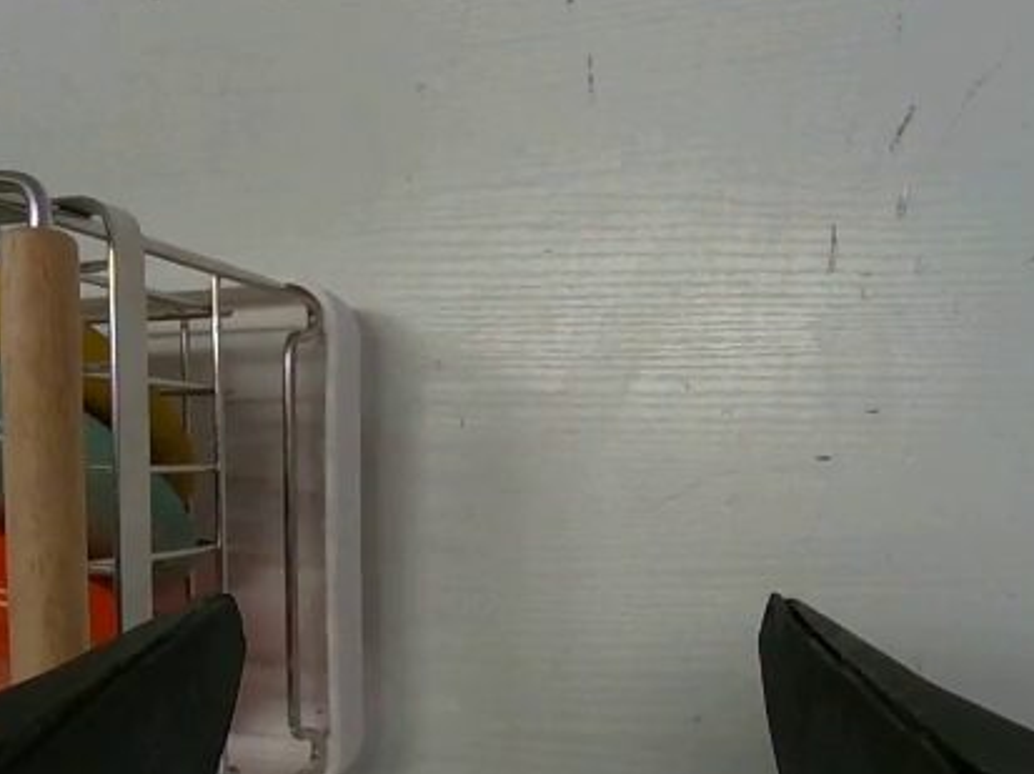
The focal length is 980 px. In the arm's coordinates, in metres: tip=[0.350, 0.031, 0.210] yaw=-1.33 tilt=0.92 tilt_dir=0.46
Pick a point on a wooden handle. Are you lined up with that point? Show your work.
Wooden handle: at (43, 361)
Where the gripper would land if lowered straight down: (677, 556)
Offset right in the picture ≈ -0.100 m
Offset up in the picture ≈ 0.044 m
Picture right, in the arm's axes = (cos(yaw), sin(yaw)) = (cos(-1.33), sin(-1.33)) = (0.238, -0.971)
Picture up, in the arm's axes = (-sin(yaw), cos(yaw)) = (0.971, 0.238)
Move = offset right × picture right + offset up × picture up = -0.100 × (0.238, -0.971) + 0.044 × (0.971, 0.238) = (0.019, 0.108) m
New position = tip + move = (0.350, 0.031) + (0.019, 0.108) = (0.369, 0.139) m
Length of the move = √(0.019² + 0.108²) = 0.110 m
Lined up (within 0.02 m)? 0.110 ≥ 0.02, so no
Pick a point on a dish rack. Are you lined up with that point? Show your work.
Dish rack: at (254, 354)
Where the gripper would land if lowered straight down: (677, 556)
Offset right in the picture ≈ -0.150 m
Offset up in the picture ≈ 0.071 m
Picture right, in the arm's axes = (cos(yaw), sin(yaw)) = (cos(-1.33), sin(-1.33)) = (0.238, -0.971)
Picture up, in the arm's axes = (-sin(yaw), cos(yaw)) = (0.971, 0.238)
Move = offset right × picture right + offset up × picture up = -0.150 × (0.238, -0.971) + 0.071 × (0.971, 0.238) = (0.033, 0.163) m
New position = tip + move = (0.350, 0.031) + (0.033, 0.163) = (0.383, 0.194) m
Length of the move = √(0.033² + 0.163²) = 0.166 m
Lined up (within 0.02 m)? 0.166 ≥ 0.02, so no
